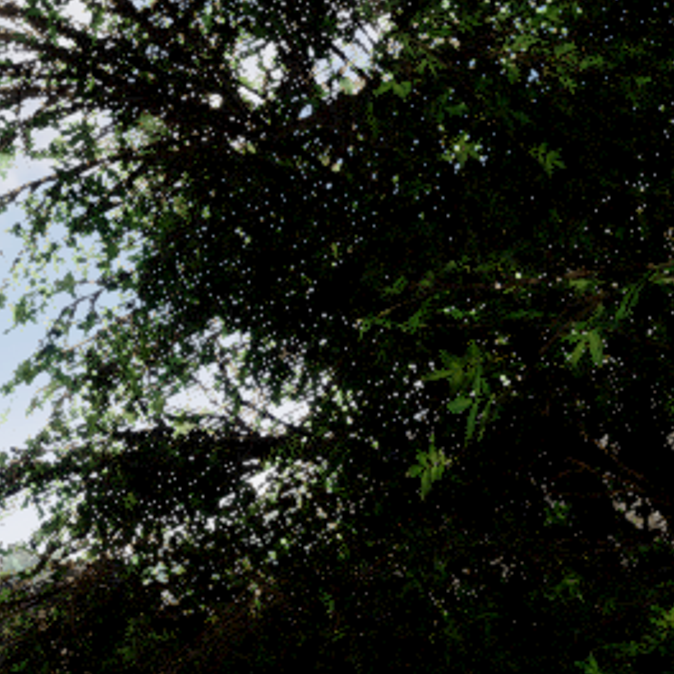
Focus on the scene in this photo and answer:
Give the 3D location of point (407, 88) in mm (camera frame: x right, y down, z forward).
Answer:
(213, -696, 2376)

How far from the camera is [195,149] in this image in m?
3.08

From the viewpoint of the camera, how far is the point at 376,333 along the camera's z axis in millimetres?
3992

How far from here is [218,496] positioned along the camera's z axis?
21.8 feet

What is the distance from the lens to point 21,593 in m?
4.84

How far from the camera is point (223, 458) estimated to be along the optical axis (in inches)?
258

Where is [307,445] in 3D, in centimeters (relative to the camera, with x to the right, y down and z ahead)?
(-18, 80, 605)

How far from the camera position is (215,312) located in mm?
3927

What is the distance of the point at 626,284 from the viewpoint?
126 centimetres

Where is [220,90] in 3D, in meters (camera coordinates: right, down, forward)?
(-0.34, -0.78, 2.83)

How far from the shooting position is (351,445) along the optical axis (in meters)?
5.34

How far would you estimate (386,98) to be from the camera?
3124 millimetres
